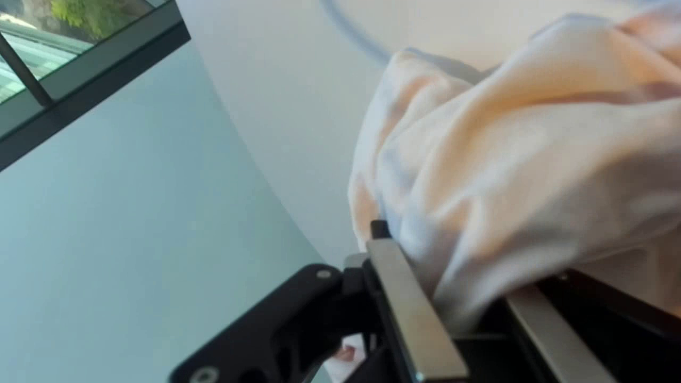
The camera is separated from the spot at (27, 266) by 788 millimeters.
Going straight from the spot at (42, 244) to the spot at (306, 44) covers 850 millimeters.
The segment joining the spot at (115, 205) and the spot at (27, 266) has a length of 196 millimeters.
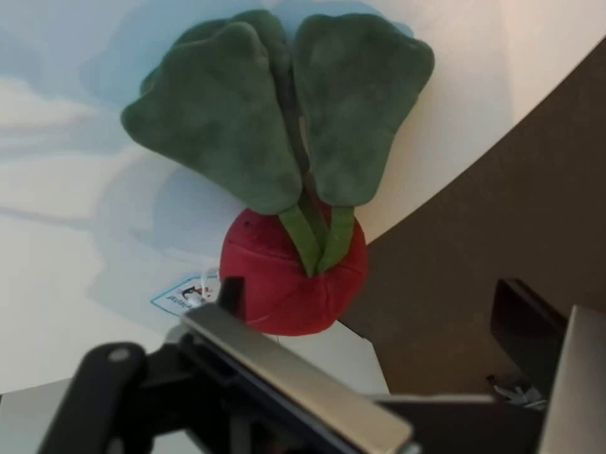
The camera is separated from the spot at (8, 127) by 203 millimeters.
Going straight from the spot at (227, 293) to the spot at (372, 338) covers 2561 millimeters.
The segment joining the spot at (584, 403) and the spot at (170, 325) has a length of 294 millimeters.
